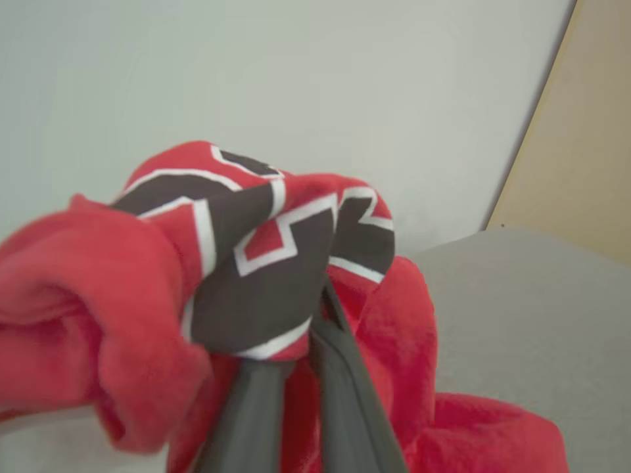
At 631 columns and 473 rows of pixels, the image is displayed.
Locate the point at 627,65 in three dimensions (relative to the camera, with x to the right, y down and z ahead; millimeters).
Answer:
(723, -399, 745)

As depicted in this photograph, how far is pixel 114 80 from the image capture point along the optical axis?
376mm

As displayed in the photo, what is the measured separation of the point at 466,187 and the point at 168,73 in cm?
75.6

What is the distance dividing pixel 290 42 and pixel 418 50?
0.854 feet

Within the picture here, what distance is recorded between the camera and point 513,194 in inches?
36.97

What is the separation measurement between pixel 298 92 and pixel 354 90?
10.9cm

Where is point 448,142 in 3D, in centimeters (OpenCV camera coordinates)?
(30.0, -21.3, 75.0)

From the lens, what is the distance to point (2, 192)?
1.165 ft

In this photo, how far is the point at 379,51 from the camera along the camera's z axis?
555mm

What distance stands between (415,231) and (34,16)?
78.1 centimetres

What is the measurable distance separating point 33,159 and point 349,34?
18.09 inches

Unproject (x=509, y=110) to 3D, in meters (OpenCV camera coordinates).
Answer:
(0.483, -0.314, 0.826)

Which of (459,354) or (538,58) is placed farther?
(538,58)

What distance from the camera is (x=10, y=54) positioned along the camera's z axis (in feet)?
1.04

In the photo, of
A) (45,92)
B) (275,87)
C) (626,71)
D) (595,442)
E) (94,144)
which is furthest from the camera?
(626,71)

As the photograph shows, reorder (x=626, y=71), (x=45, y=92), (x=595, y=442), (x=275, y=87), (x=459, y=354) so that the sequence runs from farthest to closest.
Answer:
(x=626, y=71)
(x=275, y=87)
(x=45, y=92)
(x=459, y=354)
(x=595, y=442)

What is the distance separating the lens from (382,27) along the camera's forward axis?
538 millimetres

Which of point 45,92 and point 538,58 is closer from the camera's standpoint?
point 45,92

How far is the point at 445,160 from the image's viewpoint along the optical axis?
2.535 ft

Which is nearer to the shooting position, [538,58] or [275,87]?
[275,87]

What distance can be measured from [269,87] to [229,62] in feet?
0.21

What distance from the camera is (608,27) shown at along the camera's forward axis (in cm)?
74.5

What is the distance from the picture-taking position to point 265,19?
439 mm
